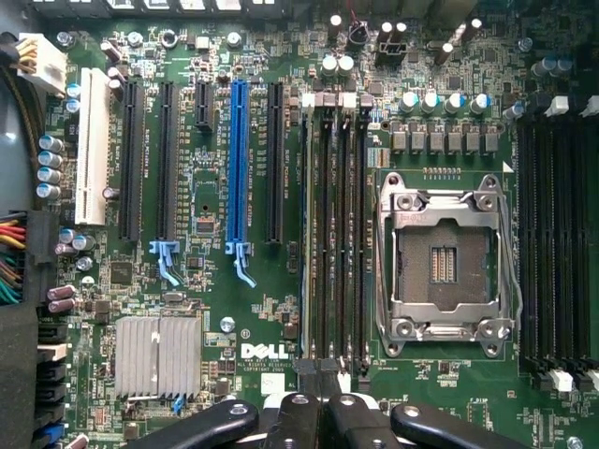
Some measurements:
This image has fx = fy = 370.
Say how far pixel (526,192) is from pixel (236,53). Report lengths in cm. 18.6
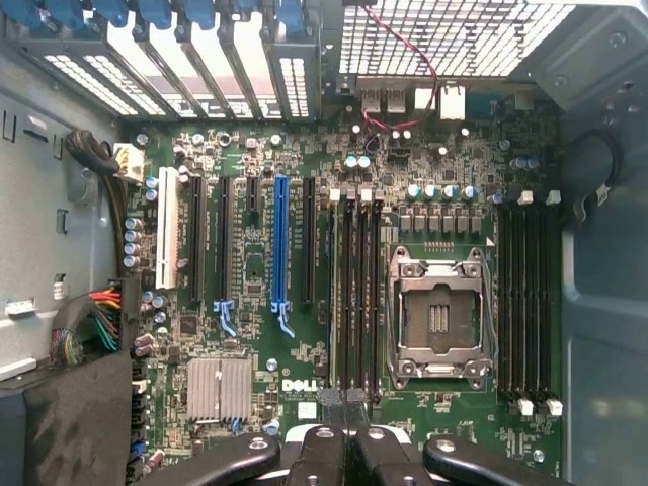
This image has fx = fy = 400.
Say how far pixel (222,370) is from pixel (370,367). Report lengths in cm. 10.6
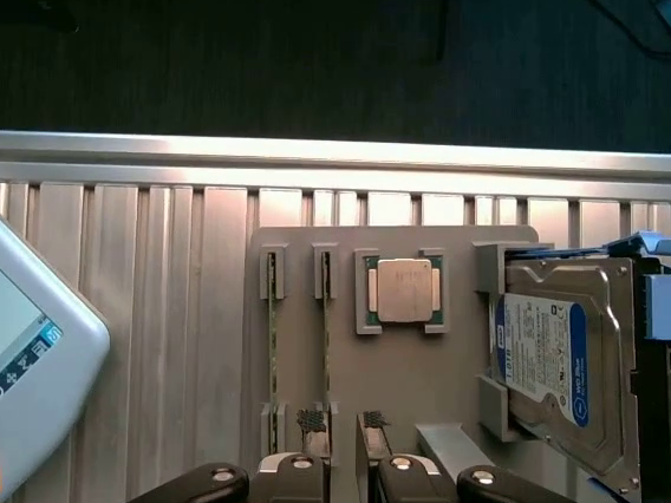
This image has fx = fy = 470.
Say how far pixel (351,175) is from pixel (631,263). Report lengths in cm. 19.7
